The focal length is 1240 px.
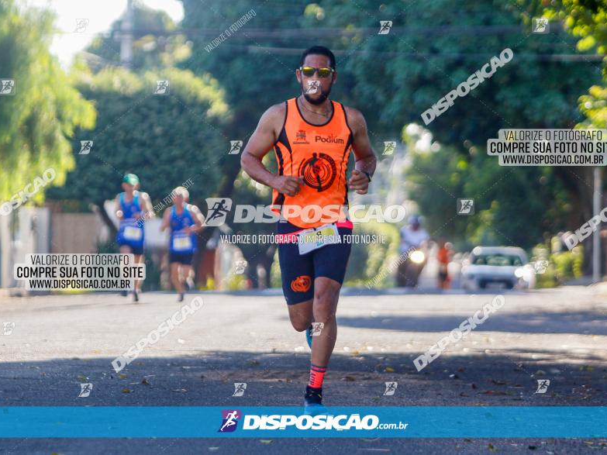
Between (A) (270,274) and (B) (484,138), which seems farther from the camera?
(A) (270,274)

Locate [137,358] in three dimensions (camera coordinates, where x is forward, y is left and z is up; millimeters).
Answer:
(10135, 1355, -1070)

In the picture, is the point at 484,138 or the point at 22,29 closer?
the point at 22,29

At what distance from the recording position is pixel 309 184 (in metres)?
6.95

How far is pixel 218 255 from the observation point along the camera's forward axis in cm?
4362

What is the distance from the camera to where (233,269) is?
137 feet

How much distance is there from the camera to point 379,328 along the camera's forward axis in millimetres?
14963

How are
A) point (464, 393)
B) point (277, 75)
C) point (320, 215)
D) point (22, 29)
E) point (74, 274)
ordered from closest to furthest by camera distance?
1. point (320, 215)
2. point (464, 393)
3. point (22, 29)
4. point (74, 274)
5. point (277, 75)

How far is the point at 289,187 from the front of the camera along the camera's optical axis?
22.4ft

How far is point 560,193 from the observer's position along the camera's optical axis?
4793cm

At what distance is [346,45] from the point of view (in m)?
29.7

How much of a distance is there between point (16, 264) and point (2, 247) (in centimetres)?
130

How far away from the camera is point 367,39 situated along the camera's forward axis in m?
27.7

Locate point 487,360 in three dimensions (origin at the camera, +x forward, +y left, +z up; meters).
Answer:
(10.97, -1.63, -1.17)

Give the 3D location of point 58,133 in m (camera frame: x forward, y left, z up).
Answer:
(22.30, 4.40, 1.69)

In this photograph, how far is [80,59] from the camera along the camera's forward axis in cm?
2358

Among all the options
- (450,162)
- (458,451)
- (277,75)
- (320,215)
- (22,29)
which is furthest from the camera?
(450,162)

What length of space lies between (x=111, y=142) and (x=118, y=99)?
4.55 feet

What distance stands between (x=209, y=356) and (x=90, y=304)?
26.4 ft

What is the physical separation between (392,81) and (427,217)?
44.4 m

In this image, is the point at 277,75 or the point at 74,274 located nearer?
the point at 74,274

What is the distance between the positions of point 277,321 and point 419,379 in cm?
657

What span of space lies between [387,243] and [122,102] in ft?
96.6
